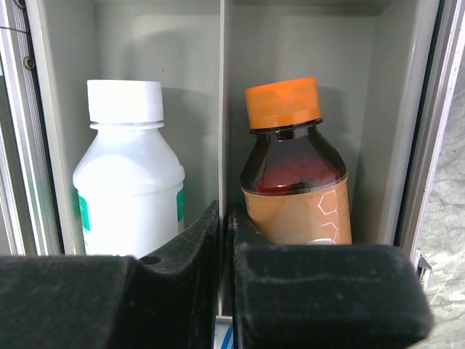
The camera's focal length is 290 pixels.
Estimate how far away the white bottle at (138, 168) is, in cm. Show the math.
True span ≈ 4.2 cm
Endpoints: (76, 168), (183, 169)
Span in the image = sqrt((183 - 76)^2 + (169 - 168)^2) = 107 px
Depth = focal length * true span / span in the image = 290 * 4.2 / 107 = 11.4 cm
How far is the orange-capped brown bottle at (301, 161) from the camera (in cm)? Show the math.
True span ≈ 3.7 cm
Endpoints: (245, 165), (341, 159)
Span in the image = sqrt((341 - 245)^2 + (165 - 159)^2) = 96 px
Depth = focal length * true span / span in the image = 290 * 3.7 / 96 = 11.2 cm
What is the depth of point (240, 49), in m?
0.13
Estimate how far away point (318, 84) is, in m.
0.13
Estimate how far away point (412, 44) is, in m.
0.10
